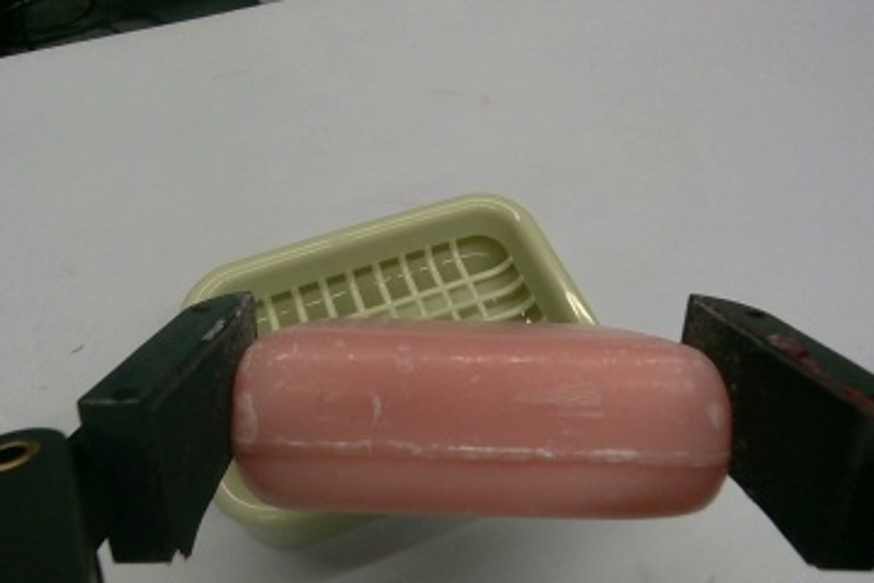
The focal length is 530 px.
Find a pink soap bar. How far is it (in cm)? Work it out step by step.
Location: (413, 419)
Opposite edges: (236, 412), (729, 425)
Apparent span = sqrt((729 - 236)**2 + (425 - 412)**2) = 493 px
Real span ~ 7.1 cm
Distance from the camera = focal length * real span / apparent span = 530 * 7.1 / 493 = 7.6 cm
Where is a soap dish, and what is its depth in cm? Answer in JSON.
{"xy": [452, 261], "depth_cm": 19.0}
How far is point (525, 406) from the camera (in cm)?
7.4
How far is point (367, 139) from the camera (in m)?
0.25
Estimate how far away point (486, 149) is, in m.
0.25
